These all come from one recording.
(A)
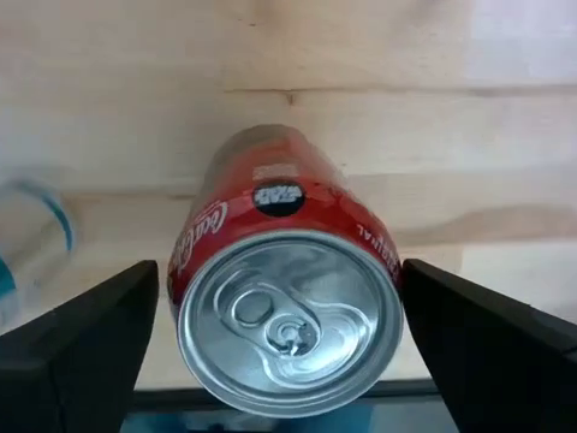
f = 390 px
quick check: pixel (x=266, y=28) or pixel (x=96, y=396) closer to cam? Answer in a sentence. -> Between pixel (x=266, y=28) and pixel (x=96, y=396), the lens is nearest to pixel (x=96, y=396).
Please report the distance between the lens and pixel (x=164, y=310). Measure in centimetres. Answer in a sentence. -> The scene depth at pixel (x=164, y=310) is 23.4 cm.
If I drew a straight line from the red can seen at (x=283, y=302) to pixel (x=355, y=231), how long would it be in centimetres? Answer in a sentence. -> A string stretched from the red can seen at (x=283, y=302) to pixel (x=355, y=231) would measure 2.5 cm.
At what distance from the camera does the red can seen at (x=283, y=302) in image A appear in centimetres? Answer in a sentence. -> The scene depth at the red can seen at (x=283, y=302) in image A is 9.6 cm.
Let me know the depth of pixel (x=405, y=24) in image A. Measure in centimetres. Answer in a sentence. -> The depth of pixel (x=405, y=24) in image A is 18.5 cm.
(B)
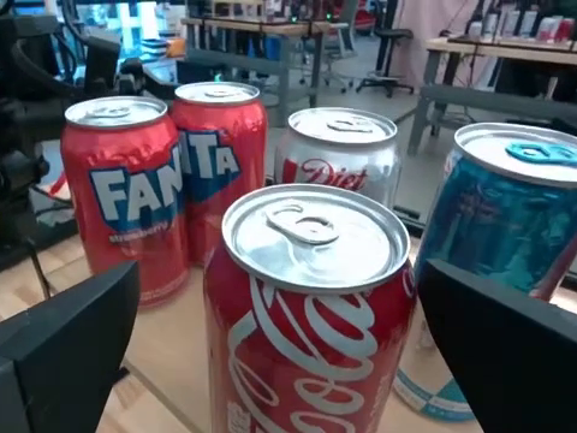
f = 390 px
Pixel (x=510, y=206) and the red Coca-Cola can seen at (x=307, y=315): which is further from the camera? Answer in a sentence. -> As for pixel (x=510, y=206) and the red Coca-Cola can seen at (x=307, y=315), the farther away is pixel (x=510, y=206).
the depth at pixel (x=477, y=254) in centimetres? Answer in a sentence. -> The range from the camera to pixel (x=477, y=254) is 15.1 cm.
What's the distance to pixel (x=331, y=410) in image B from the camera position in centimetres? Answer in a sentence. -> Pixel (x=331, y=410) in image B is at a depth of 11.0 cm.
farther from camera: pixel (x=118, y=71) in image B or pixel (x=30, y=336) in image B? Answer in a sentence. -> Of pixel (x=118, y=71) in image B and pixel (x=30, y=336) in image B, the more distant from the viewpoint is pixel (x=118, y=71) in image B.
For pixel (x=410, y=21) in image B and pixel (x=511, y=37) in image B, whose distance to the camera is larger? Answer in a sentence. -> When pixel (x=410, y=21) in image B and pixel (x=511, y=37) in image B are compared by camera distance, the farther is pixel (x=410, y=21) in image B.
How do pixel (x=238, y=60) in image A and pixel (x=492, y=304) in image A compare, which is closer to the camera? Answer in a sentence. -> In the depth comparison of pixel (x=238, y=60) in image A and pixel (x=492, y=304) in image A, the closer one is pixel (x=492, y=304) in image A.
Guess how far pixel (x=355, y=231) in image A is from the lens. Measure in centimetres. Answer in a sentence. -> Pixel (x=355, y=231) in image A appears at a camera distance of 9.5 cm.
